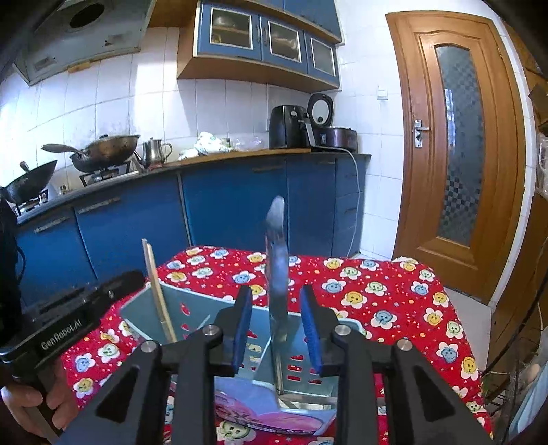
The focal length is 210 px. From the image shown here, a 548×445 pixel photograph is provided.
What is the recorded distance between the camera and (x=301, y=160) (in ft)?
3.083

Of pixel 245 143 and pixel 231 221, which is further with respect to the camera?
pixel 245 143

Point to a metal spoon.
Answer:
[276,267]

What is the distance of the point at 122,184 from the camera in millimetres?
503

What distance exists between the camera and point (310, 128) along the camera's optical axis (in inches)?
41.50

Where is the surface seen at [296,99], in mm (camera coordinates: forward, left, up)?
(1380, -169, 1078)

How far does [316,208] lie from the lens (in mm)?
1111

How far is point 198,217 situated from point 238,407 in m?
0.670

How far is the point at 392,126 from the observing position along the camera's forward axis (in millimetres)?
1086

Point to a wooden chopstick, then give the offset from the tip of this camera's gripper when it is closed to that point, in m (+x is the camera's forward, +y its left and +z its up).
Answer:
(156, 284), offset (0.051, 0.118, -0.010)

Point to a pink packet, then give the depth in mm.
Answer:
(267, 411), 109 mm

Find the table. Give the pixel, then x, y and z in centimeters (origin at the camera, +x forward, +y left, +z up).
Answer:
(394,301), at (28.2, -18.9, -10.1)

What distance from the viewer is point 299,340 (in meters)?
0.155

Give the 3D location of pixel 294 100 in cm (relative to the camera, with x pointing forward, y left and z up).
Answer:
(137.2, -14.9, 106.0)

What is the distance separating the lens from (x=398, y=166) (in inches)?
45.83

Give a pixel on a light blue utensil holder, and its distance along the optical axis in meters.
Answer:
(192, 308), 0.181 meters

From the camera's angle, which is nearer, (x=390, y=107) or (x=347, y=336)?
(x=347, y=336)

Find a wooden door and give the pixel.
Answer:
(459, 154)

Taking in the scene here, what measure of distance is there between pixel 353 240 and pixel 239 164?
107.9 centimetres

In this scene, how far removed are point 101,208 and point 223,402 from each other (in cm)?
64.4

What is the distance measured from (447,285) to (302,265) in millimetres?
1305

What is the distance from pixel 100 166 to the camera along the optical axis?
1.888ft

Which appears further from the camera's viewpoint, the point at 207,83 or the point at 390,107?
the point at 390,107
